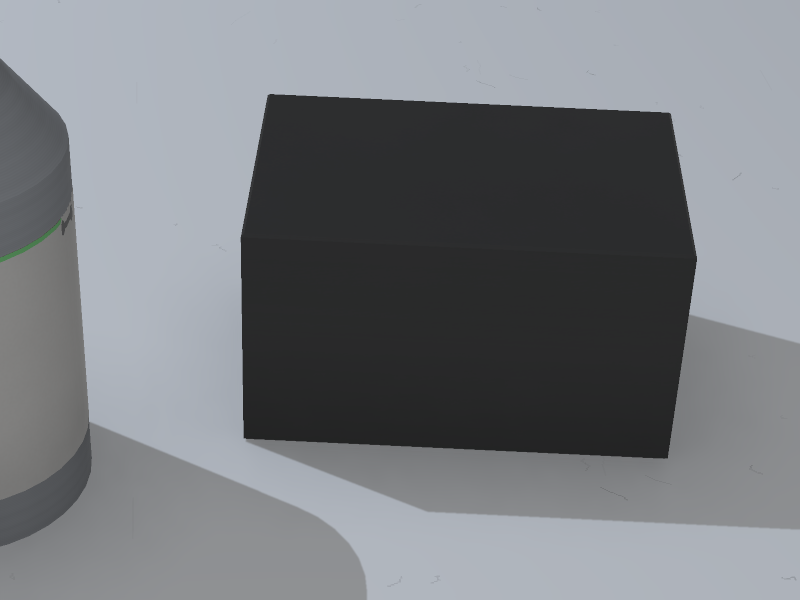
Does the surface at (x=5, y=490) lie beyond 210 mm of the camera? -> yep
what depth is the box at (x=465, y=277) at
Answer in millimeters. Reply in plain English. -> The box at (x=465, y=277) appears at a camera distance of 483 mm.
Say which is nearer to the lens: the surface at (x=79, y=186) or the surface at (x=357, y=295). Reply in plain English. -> Of the surface at (x=357, y=295) and the surface at (x=79, y=186), the one nearer the lens is the surface at (x=357, y=295).
